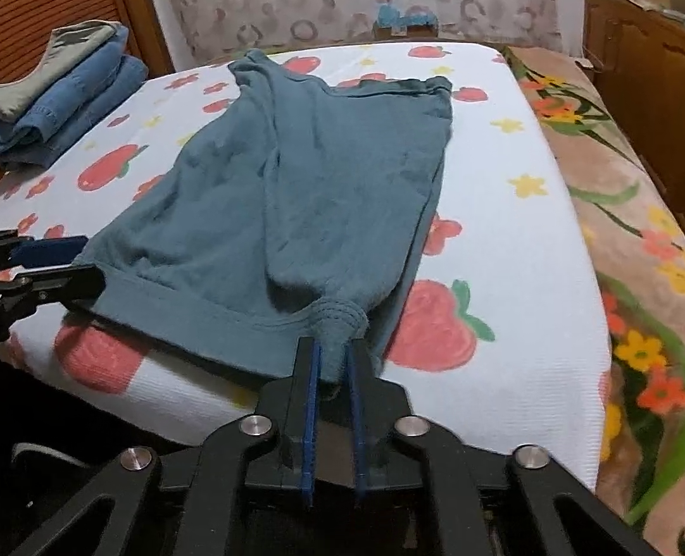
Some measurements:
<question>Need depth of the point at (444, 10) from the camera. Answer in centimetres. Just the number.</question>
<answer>172.9</answer>
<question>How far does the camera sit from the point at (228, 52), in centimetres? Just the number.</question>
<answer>208.5</answer>
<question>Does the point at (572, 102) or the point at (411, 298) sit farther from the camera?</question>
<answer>point at (572, 102)</answer>
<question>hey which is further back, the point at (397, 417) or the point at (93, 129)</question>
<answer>point at (93, 129)</answer>
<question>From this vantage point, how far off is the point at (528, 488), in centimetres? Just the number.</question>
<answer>6.4</answer>
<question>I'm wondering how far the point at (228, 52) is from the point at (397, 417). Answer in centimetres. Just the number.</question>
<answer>250.3</answer>
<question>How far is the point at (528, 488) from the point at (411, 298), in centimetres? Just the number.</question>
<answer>12.2</answer>
